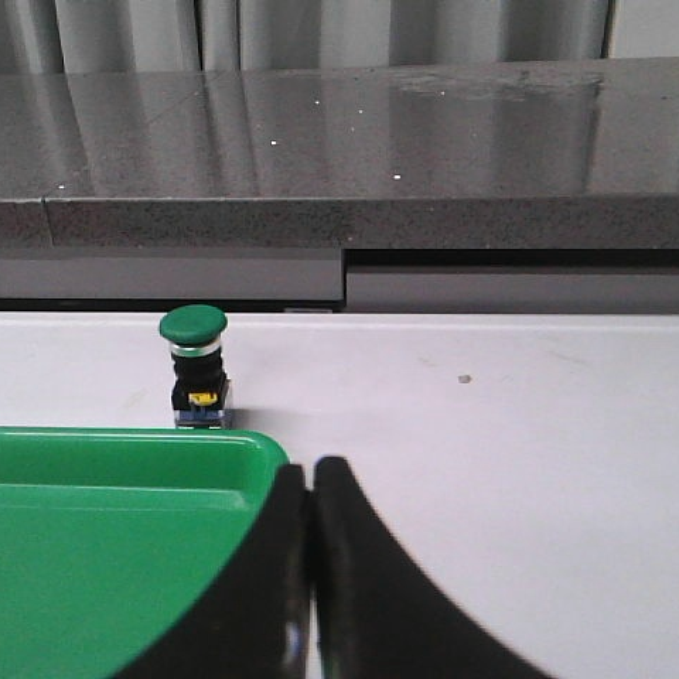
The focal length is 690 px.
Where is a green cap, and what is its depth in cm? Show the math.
Location: (194, 324)
Edges: (160, 324), (227, 324)
Size in pixels = 227 - 160 = 67 px
True size ≈ 3.7 cm
Distance = focal length * true size / size in pixels = 690 * 3.7 / 67 = 38.1 cm
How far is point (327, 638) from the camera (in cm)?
8.2
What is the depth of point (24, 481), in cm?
38.9
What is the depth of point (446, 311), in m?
0.56
